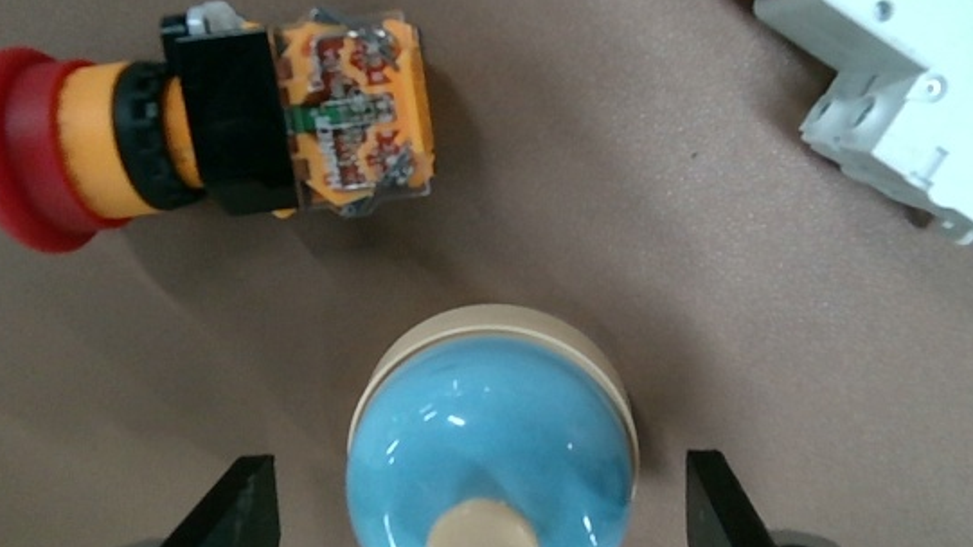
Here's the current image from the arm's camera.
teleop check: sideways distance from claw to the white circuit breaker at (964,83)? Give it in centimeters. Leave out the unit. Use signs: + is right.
8
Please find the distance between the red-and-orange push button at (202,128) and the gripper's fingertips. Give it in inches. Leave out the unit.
4
